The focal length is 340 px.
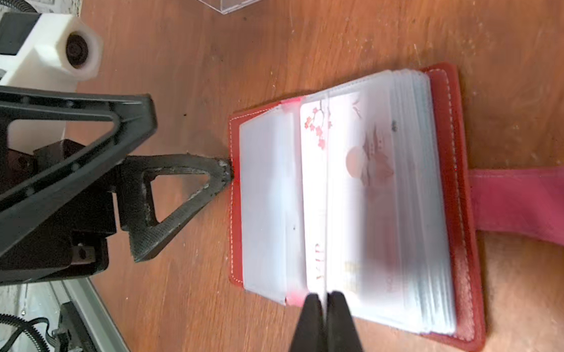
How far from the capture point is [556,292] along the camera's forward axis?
0.111 m

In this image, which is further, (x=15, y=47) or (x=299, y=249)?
(x=15, y=47)

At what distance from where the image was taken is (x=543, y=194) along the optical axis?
109 millimetres

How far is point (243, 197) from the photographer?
0.708ft

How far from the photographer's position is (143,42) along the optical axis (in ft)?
1.148

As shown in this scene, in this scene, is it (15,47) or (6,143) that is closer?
(6,143)

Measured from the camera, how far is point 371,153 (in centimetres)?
14.0

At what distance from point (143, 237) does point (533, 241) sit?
0.218 m

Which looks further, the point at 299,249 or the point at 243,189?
the point at 243,189

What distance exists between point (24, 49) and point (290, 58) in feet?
0.490

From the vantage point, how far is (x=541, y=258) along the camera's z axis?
0.369ft

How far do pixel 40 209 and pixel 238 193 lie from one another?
0.377 ft

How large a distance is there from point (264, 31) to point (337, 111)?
0.309 feet

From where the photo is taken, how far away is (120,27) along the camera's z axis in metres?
0.395

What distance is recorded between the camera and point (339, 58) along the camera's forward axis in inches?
6.79

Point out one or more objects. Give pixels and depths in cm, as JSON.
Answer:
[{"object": "red card holder", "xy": [451, 199], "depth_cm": 12.6}]

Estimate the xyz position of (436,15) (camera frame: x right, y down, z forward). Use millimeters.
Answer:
(67, -65, 133)

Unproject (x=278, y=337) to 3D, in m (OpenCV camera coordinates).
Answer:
(0.000, 0.086, 0.217)
